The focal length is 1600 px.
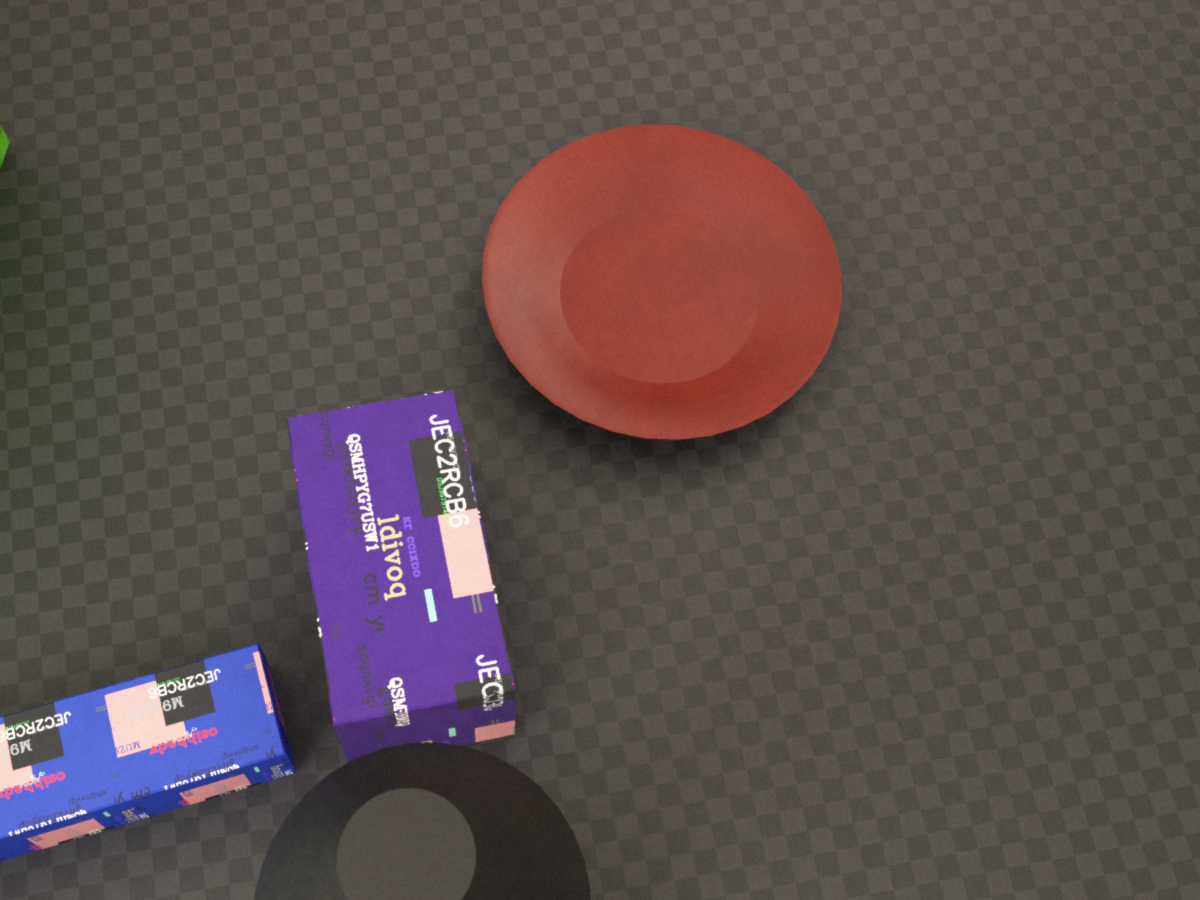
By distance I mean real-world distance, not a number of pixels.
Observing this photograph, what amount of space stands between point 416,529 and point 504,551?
81 millimetres

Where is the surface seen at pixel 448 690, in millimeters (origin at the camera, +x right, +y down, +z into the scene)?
(-57, 91, 607)

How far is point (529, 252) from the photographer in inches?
29.66

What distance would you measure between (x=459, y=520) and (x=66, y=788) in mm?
183

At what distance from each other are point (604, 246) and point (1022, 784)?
1.017 ft

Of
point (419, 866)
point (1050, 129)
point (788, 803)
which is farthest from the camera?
point (1050, 129)

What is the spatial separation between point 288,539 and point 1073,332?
0.381 m

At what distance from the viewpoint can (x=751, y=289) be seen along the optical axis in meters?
0.762

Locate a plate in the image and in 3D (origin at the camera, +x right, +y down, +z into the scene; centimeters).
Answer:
(661,281), at (2.9, -8.0, 76.1)

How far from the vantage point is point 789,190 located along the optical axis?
0.765 meters

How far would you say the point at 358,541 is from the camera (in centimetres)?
62.9

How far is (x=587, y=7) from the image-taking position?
82.9cm

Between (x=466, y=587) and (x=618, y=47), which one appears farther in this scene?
(x=618, y=47)

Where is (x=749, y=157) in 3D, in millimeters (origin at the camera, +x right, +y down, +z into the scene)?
(72, -141, 771)

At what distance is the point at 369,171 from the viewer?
30.76 inches

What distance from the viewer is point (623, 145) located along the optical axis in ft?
2.535

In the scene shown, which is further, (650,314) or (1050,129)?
(1050,129)

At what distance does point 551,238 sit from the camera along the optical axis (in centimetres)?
76.1
